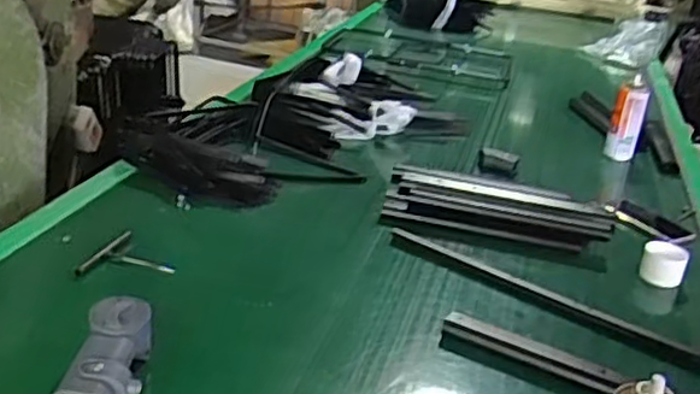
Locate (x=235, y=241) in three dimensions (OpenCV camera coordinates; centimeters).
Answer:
(-17.0, 6.6, 120.9)

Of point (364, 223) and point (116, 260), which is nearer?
point (116, 260)

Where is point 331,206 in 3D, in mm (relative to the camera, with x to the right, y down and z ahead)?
(-31, 16, 1373)

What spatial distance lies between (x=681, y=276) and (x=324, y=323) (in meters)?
0.56

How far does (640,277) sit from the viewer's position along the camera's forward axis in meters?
1.26

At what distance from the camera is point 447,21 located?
275.0 centimetres

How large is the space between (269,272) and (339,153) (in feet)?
1.53

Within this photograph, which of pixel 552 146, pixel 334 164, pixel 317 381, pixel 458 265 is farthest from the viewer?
pixel 552 146

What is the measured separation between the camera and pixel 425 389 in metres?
0.94

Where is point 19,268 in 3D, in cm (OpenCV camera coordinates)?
(-44.6, 9.6, 110.2)

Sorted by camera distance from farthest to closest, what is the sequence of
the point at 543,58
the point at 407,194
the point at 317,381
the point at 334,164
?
the point at 543,58
the point at 334,164
the point at 407,194
the point at 317,381

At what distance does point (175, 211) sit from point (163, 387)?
43.3 centimetres

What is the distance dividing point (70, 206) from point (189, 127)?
0.30m

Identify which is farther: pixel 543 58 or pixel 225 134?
pixel 543 58

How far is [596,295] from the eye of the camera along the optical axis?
3.897 feet

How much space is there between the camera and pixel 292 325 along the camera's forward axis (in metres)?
1.04

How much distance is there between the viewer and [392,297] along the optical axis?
1127 mm

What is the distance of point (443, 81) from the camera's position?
7.236 ft

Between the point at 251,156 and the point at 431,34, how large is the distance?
1.40 m

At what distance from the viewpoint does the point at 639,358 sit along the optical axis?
3.413 feet

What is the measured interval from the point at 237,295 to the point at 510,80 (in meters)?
1.45

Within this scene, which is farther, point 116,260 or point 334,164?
point 334,164

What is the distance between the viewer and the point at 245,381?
93.8cm
